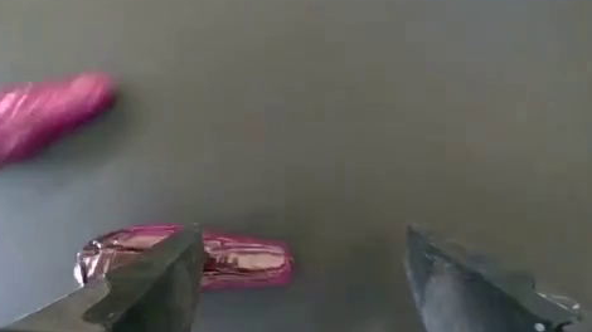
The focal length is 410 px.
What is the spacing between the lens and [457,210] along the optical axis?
0.435ft

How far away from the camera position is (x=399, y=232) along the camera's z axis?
0.131 m

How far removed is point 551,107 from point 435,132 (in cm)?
3.8

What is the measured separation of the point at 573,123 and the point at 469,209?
4.4 cm

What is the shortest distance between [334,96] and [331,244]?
0.048 metres

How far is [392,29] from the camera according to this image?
0.459 ft

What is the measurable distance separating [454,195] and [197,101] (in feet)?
0.292

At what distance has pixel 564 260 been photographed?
0.131m

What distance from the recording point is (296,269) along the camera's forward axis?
129mm

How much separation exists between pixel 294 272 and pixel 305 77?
0.210 feet

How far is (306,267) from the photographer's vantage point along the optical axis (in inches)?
5.09

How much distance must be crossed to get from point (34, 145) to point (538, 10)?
0.564 ft

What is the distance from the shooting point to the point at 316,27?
13.9cm

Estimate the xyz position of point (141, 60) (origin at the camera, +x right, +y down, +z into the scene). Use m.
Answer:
(-0.053, -0.036, 0.136)

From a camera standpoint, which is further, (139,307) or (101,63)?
(101,63)

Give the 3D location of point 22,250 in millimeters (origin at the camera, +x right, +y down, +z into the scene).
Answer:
(-90, 28, 127)

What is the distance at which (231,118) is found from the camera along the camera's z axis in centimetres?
13.5

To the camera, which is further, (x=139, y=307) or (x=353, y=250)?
(x=353, y=250)

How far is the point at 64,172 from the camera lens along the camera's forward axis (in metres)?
0.131

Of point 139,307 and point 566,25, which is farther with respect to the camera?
point 566,25

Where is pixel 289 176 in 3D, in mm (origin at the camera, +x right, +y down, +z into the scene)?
(-3, 3, 133)
